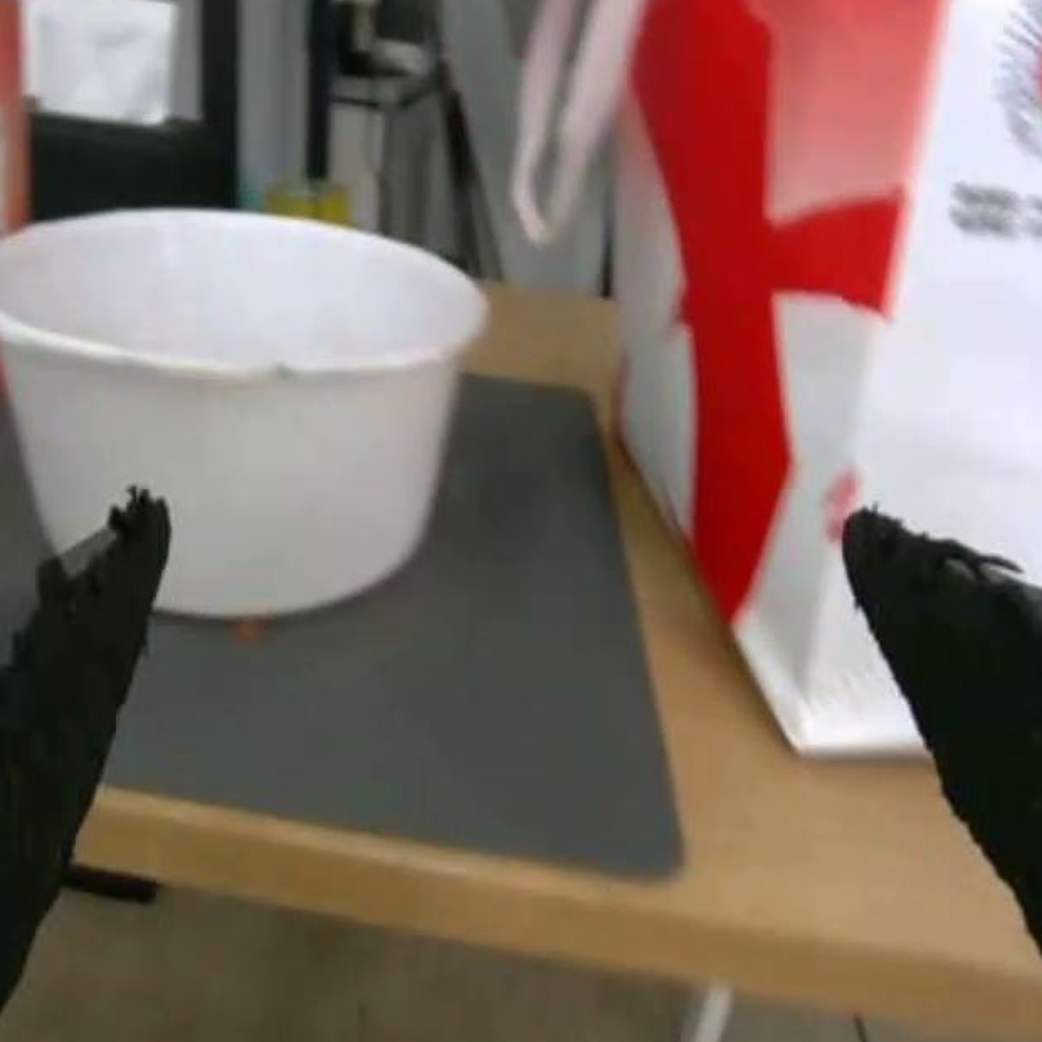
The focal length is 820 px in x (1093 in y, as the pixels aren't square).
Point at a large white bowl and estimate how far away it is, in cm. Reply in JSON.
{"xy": [251, 367], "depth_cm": 29.1}
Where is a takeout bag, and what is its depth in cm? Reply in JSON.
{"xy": [894, 215], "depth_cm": 26.7}
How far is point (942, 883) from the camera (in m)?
0.286
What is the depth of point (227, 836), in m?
0.273
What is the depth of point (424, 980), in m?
1.197
